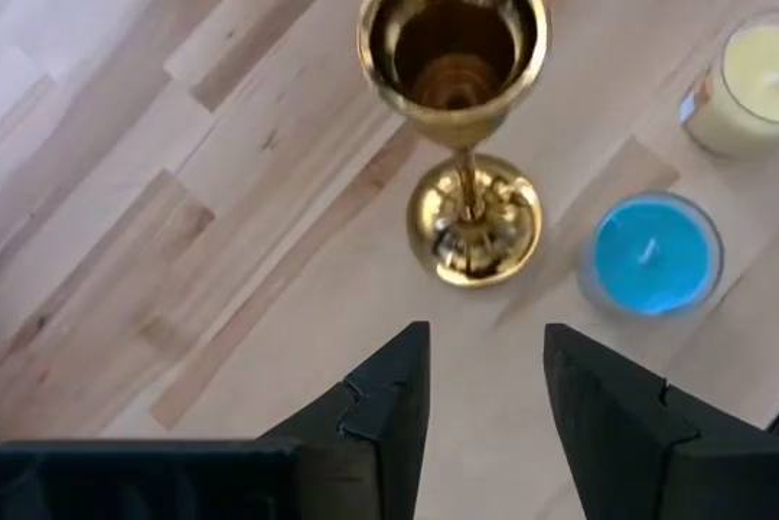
The estimated depth of the blue jar candle from the camera is 19.1 cm.
Width-wise, the blue jar candle comes in at 5.3 cm.
